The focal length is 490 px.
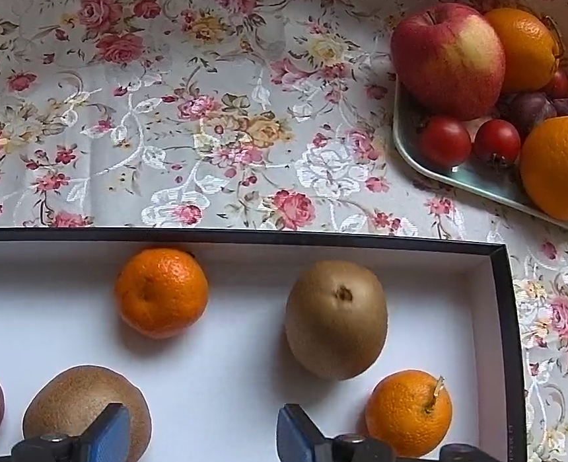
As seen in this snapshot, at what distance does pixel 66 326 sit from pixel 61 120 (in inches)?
5.41

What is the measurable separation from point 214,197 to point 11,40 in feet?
0.556

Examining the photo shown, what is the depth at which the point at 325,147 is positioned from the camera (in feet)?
1.001

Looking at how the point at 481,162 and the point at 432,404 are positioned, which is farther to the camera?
the point at 481,162

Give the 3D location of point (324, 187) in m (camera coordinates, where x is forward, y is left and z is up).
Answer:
(0.291, -0.024, 0.026)

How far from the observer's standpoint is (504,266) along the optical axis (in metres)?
0.237

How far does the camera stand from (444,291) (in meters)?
0.266

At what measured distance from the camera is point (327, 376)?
0.689 ft

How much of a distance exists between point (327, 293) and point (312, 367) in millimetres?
37

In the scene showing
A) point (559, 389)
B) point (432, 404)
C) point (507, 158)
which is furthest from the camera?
point (507, 158)

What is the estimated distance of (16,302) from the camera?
0.753 feet

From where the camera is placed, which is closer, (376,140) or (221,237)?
(221,237)

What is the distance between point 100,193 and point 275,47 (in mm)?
157

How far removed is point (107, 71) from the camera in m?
0.307

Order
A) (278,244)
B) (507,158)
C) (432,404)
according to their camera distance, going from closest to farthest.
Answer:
(432,404)
(278,244)
(507,158)

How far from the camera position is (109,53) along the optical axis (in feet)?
0.993

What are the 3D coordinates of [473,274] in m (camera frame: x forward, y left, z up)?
(0.259, -0.106, -0.021)

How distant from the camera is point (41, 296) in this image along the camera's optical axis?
0.233 metres

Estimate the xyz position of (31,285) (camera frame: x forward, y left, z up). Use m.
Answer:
(0.234, 0.132, -0.026)

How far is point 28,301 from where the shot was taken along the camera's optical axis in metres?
0.231

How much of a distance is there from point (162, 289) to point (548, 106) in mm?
292

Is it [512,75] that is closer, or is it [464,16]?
[464,16]

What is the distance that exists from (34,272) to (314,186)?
6.48 inches
